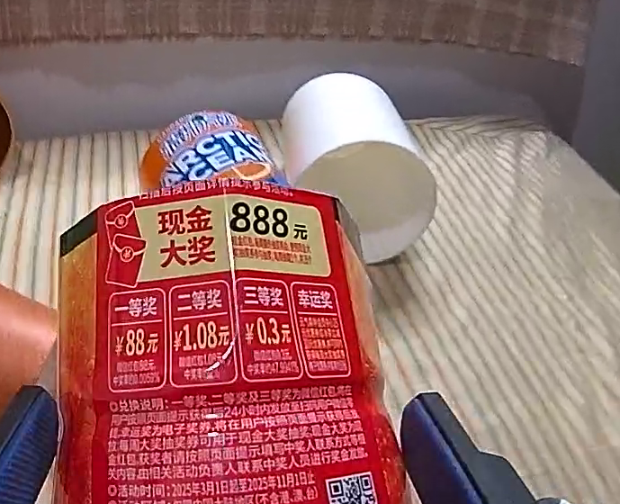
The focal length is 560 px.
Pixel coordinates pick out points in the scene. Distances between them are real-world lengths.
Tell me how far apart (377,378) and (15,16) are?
308 mm

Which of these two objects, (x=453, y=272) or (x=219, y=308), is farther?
(x=453, y=272)

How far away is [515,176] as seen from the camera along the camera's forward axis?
1.240ft

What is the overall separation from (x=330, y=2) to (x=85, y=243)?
315 mm

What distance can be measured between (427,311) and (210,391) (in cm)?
19.4

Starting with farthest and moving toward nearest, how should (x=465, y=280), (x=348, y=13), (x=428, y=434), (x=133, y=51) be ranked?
(x=348, y=13), (x=133, y=51), (x=465, y=280), (x=428, y=434)

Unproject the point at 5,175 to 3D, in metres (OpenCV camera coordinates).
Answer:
(-0.176, -0.046, 0.286)

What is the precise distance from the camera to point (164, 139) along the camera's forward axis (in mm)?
247

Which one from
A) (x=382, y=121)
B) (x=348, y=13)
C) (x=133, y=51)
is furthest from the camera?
(x=348, y=13)

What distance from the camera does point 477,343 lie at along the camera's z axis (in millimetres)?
260

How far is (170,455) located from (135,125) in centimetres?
32.3

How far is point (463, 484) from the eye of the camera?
0.279 ft

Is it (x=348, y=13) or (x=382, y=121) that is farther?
(x=348, y=13)

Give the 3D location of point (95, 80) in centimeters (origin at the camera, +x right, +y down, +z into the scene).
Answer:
(-13.8, -11.4, 33.4)

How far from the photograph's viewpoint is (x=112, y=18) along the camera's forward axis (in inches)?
12.17

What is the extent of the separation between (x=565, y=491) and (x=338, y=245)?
0.556 feet

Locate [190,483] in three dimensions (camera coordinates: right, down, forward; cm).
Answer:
(-1.9, 3.8, 8.4)

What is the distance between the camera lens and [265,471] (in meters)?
0.087

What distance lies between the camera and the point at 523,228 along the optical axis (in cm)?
33.6

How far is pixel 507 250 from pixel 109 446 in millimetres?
281

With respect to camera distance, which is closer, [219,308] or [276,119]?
[219,308]

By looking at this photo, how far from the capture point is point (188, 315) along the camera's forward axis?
0.096m

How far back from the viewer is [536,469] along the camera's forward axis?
210 millimetres
